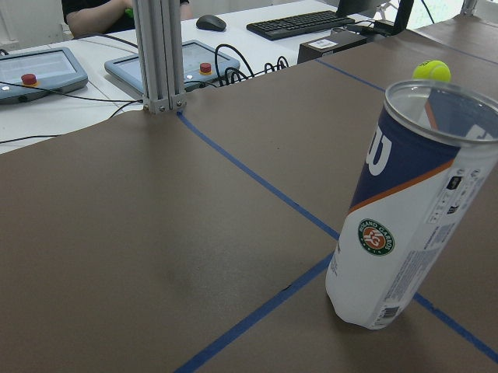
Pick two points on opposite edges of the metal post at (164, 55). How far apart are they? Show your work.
Actual size ≈ 6.4 cm
Edge pixels: (139, 57), (181, 54)
Size in the image = √((181 - 139)² + (57 - 54)²) = 42 px
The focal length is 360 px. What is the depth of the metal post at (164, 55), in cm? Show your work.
Distance from the camera = focal length × actual size / size in the image = 360 × 6.4 / 42 = 54.9 cm
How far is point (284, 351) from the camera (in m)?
0.312
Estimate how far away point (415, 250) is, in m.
0.250
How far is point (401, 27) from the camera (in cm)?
114.8
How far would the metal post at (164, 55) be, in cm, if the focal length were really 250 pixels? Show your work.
Distance from the camera = focal length × actual size / size in the image = 250 × 6.4 / 42 = 38.1 cm
